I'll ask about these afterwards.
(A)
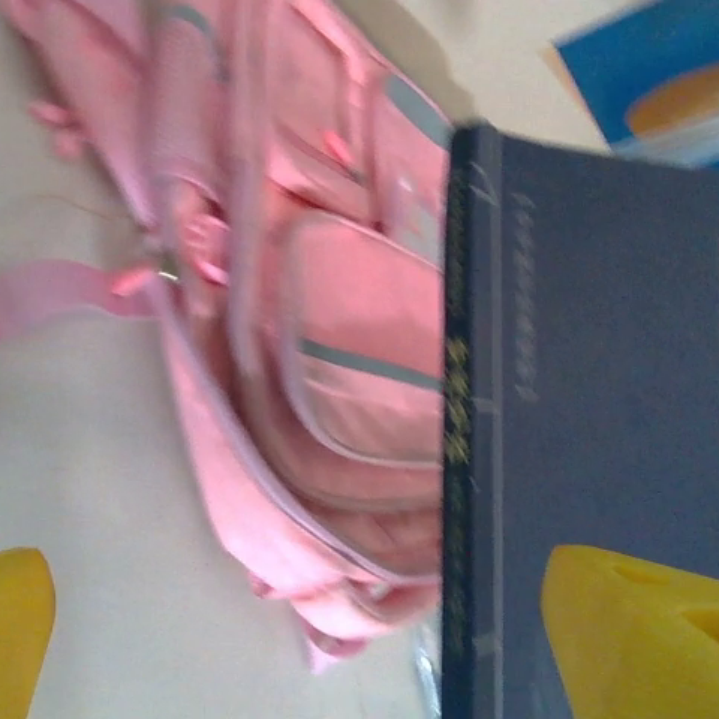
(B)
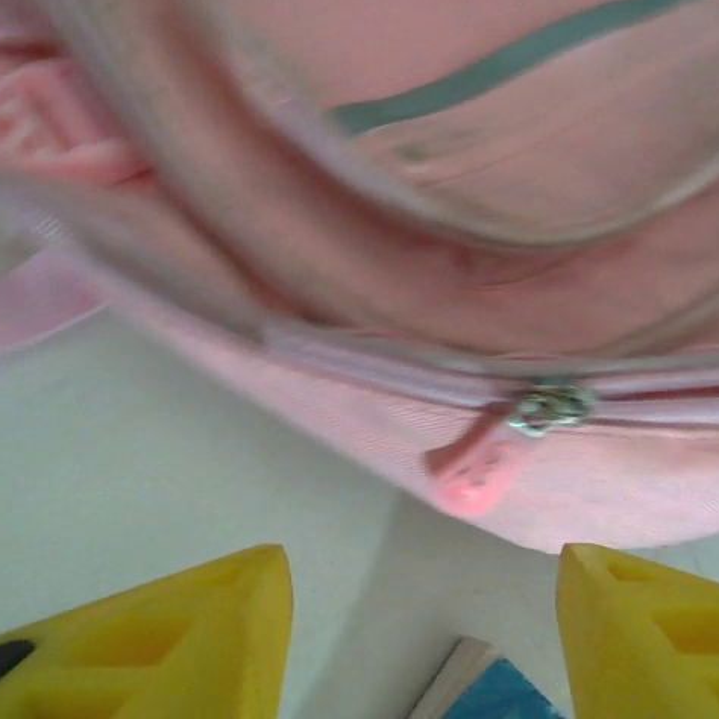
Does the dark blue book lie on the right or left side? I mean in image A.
right

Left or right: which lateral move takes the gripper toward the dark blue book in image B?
right

